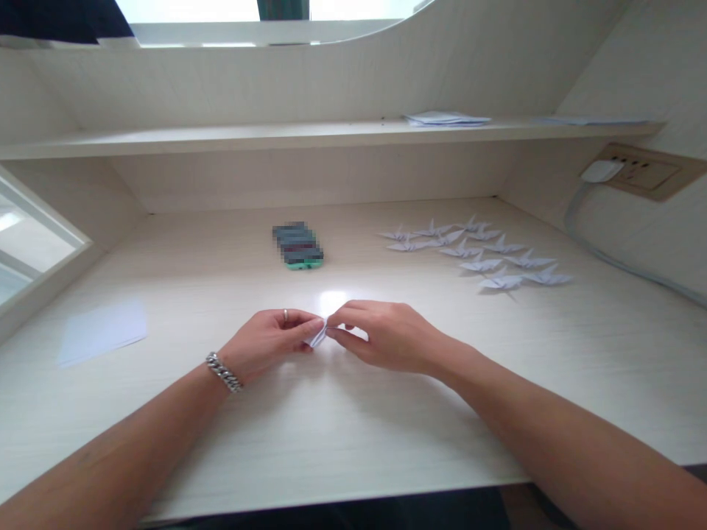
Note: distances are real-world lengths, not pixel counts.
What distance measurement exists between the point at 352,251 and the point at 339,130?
0.27m

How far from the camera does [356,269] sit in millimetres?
428

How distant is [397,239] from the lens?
0.50 m

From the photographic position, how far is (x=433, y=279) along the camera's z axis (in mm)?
417

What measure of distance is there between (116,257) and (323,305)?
430 millimetres

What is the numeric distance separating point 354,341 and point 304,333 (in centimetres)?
5.6

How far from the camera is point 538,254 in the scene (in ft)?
1.73

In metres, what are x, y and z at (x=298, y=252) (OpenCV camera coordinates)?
(-0.102, -0.031, 0.418)

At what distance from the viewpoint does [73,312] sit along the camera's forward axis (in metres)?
0.28

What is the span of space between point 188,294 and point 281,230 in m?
0.24

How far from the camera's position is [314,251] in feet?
1.40

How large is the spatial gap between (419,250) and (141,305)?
1.607ft

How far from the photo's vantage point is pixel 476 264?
0.44 meters

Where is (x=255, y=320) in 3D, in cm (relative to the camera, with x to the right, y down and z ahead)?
(-11.2, 8.4, 25.0)

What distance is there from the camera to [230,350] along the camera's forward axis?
0.21 meters

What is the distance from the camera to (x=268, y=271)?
40.6 cm

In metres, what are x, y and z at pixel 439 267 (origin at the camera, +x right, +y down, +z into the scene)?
(0.151, 0.006, 0.444)

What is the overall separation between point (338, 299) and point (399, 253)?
0.614 feet
